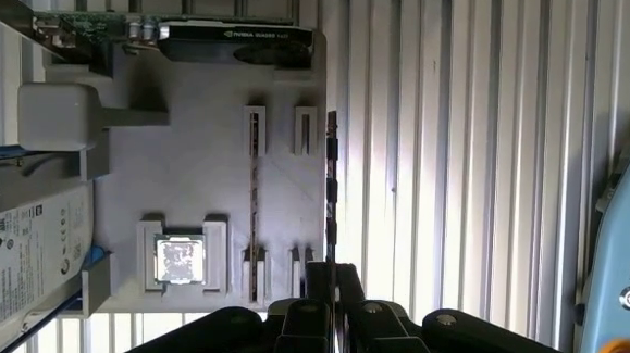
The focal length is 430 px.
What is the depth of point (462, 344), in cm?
9.9
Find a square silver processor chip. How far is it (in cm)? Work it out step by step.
Location: (181, 253)
Edges: (179, 235), (179, 284)
Size in pixels = 284 − 235 = 49 px
True size ≈ 3.6 cm
Distance from the camera = focal length × true size / size in pixels = 430 × 3.6 / 49 = 31.6 cm
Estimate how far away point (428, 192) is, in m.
0.338
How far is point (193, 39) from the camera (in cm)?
24.5
